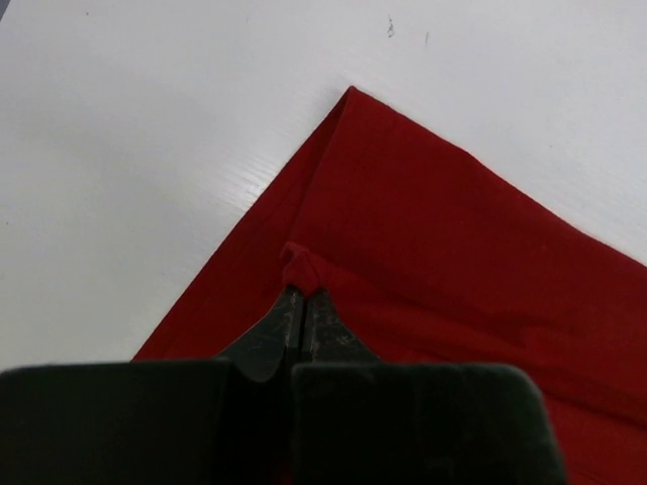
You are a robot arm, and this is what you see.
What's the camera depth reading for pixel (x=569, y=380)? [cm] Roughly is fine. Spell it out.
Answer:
twenty centimetres
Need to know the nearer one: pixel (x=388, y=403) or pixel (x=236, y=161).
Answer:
pixel (x=388, y=403)
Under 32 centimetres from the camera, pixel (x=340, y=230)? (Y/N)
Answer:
Y
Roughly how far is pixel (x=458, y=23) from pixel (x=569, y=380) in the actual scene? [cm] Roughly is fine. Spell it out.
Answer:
nineteen centimetres
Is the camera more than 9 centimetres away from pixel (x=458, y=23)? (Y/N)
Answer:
Y
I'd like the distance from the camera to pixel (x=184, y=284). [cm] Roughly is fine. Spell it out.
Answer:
twenty-one centimetres
